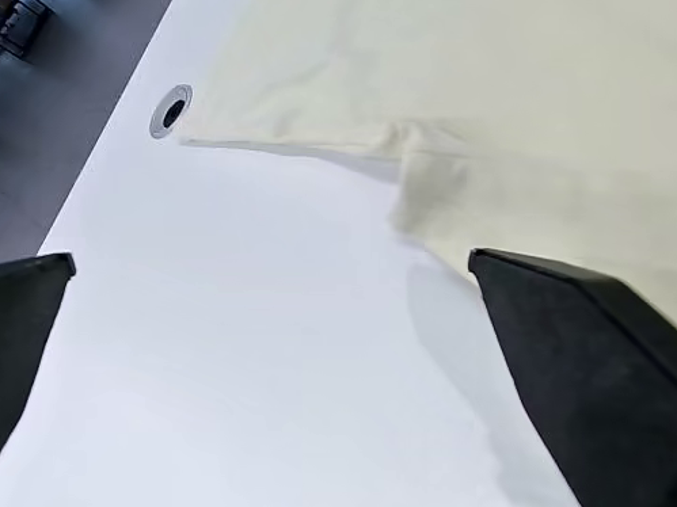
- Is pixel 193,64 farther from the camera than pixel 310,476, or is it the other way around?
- Pixel 193,64
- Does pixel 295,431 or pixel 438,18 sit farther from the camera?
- Pixel 438,18
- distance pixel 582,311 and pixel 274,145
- 27.0 centimeters
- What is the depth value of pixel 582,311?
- 6.6 centimeters
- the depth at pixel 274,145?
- 30.6 centimeters
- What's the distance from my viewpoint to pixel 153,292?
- 31.9 centimeters
